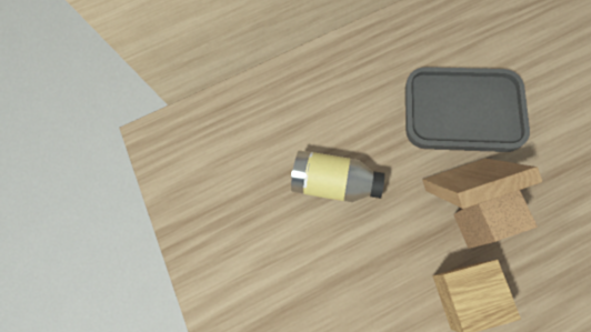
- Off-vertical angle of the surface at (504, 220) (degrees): 90
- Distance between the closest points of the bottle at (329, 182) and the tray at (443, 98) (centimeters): 5.8
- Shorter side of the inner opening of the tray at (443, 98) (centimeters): 9.3
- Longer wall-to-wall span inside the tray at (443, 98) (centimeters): 13.2
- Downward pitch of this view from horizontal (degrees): 74
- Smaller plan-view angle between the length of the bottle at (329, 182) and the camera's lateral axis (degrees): 11
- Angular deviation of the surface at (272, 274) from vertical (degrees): 90
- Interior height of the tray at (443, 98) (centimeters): 1.1
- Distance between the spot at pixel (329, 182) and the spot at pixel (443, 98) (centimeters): 19.1
